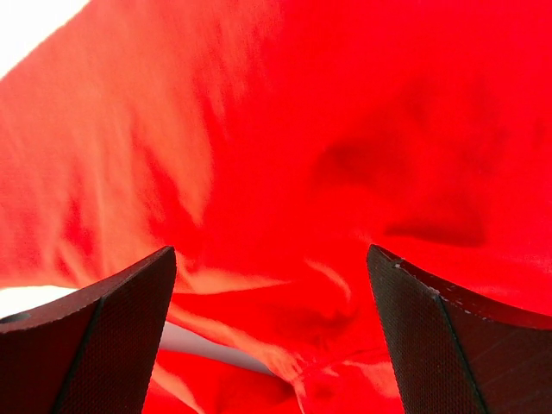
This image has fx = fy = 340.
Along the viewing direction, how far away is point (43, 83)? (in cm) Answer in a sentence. The picture puts point (43, 83) at a depth of 20.9 centimeters.
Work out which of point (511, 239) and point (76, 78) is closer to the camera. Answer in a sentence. When point (511, 239) and point (76, 78) are compared by distance to the camera, the closer is point (511, 239).
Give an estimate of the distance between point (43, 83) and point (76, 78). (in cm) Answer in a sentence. In the real scene, point (43, 83) and point (76, 78) are separated by 3.3 centimeters, point to point.
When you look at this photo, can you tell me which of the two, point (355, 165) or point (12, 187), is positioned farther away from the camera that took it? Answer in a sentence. Seen from the camera, of point (355, 165) and point (12, 187) the further one is point (12, 187).
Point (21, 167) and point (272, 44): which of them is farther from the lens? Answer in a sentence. Checking point (21, 167) against point (272, 44), the farther from the camera turns out to be point (21, 167).
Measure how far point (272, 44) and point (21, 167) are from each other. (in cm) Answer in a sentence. The distance of point (272, 44) from point (21, 167) is about 21.2 centimeters.
